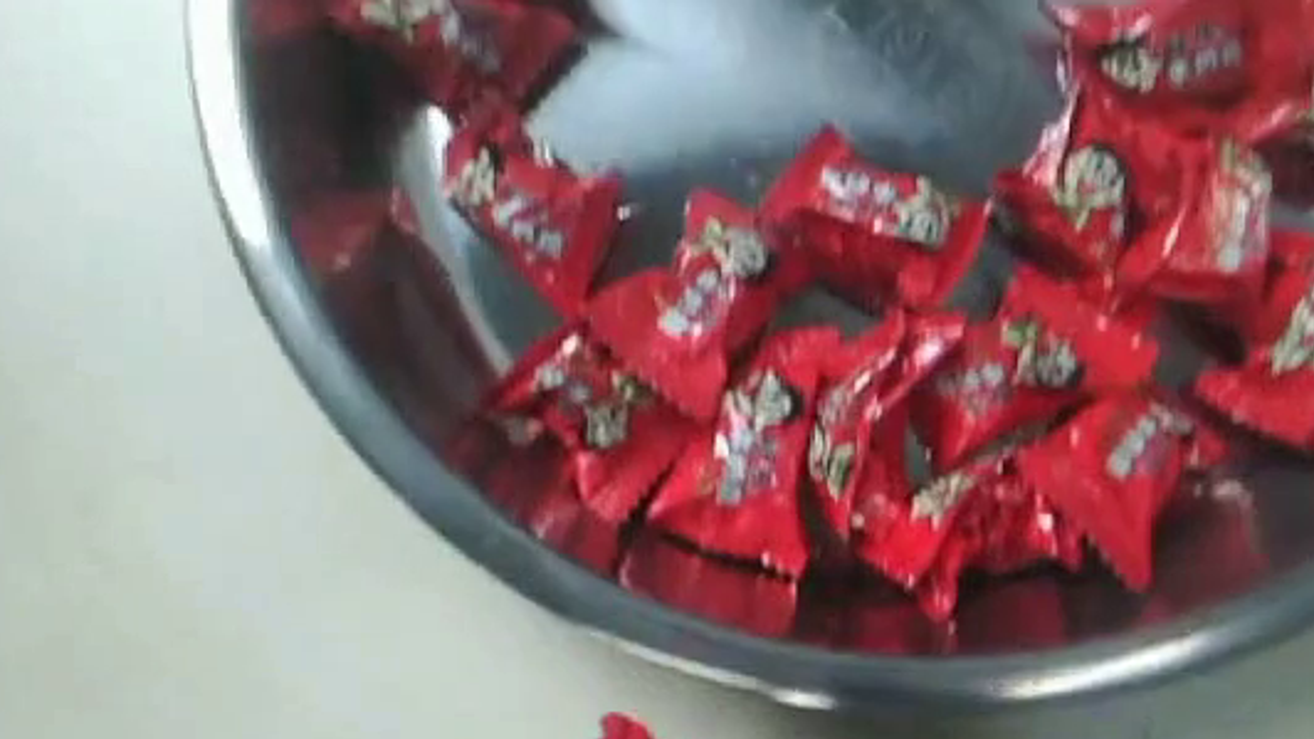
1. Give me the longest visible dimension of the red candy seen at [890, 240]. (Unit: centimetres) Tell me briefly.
Estimated 3.6 centimetres.
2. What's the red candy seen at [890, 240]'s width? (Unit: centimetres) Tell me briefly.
It's about 2.1 centimetres across.
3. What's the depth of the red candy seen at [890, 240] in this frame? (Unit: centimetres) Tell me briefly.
Around 20.3 centimetres.
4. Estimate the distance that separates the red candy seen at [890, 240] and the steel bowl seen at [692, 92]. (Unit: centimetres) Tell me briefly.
It comes to 5.2 centimetres.
